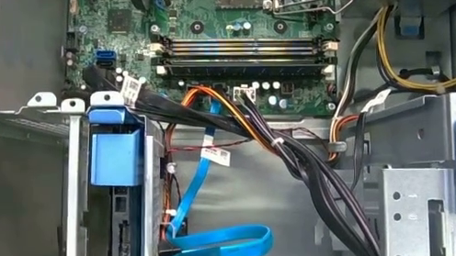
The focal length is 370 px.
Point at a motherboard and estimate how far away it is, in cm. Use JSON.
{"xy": [221, 5], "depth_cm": 33.3}
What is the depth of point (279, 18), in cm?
33.0
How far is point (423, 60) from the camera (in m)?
0.330
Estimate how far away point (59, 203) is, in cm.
33.3
